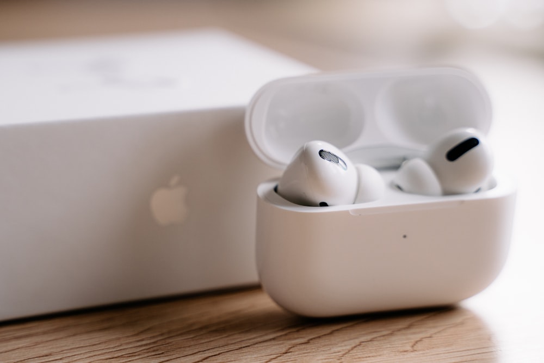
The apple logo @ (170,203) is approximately 0.4 inches in width.
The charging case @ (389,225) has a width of 2.4 inches.
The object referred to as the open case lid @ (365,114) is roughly 2.4 inches long.
